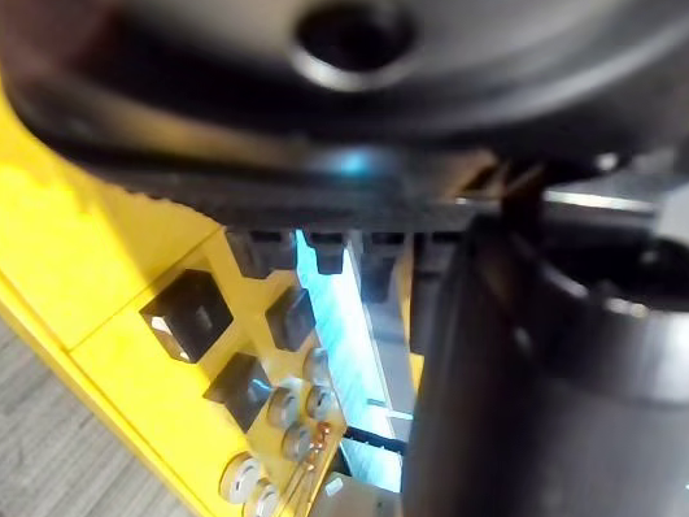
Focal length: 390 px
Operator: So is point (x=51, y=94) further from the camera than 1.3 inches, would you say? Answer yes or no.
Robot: Yes.
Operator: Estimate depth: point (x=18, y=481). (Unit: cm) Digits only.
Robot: 66.3
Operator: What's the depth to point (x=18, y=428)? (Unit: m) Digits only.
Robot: 0.661
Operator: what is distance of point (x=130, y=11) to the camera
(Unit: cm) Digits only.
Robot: 4.5
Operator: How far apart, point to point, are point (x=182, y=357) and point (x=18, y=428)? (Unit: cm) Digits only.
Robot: 31.6
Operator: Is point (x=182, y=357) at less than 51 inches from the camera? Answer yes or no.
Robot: Yes.
